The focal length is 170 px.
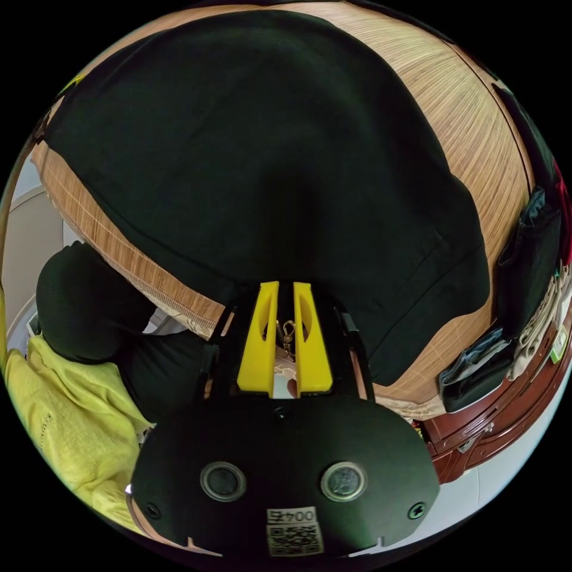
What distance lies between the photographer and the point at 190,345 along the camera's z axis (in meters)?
0.371

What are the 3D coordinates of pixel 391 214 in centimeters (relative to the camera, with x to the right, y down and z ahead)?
(11.6, -8.8, 15.7)

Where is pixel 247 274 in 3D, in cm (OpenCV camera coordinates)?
(-5.0, -2.2, 19.8)

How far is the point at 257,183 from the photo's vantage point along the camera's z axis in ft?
0.473

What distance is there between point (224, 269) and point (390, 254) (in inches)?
8.07

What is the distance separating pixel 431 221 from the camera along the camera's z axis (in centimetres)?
15.6

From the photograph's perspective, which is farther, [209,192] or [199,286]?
[199,286]

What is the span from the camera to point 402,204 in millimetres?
149

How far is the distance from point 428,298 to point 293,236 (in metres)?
0.231

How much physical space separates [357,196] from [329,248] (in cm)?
6.5

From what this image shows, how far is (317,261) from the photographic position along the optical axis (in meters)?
0.189

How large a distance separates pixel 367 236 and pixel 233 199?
15.1 centimetres

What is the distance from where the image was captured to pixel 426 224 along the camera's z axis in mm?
159

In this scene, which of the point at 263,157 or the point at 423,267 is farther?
the point at 423,267

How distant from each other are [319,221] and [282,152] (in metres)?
0.080

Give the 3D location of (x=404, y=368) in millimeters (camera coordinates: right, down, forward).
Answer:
(246, 161, 283)

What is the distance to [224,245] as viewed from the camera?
0.584 feet

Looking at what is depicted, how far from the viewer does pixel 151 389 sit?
306mm

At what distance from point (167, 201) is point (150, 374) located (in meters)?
0.436

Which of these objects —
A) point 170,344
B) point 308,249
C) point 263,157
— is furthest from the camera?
point 170,344

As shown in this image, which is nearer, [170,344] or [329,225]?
[329,225]

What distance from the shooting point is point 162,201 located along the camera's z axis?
14.2 cm

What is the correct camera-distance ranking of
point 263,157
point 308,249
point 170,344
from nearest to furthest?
point 263,157 < point 308,249 < point 170,344
